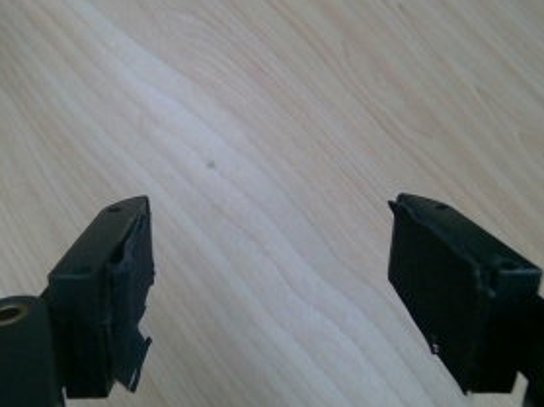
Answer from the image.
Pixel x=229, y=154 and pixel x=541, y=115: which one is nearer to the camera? pixel x=229, y=154
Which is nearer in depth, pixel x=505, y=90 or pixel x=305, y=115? pixel x=305, y=115
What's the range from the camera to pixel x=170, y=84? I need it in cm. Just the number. 21.2
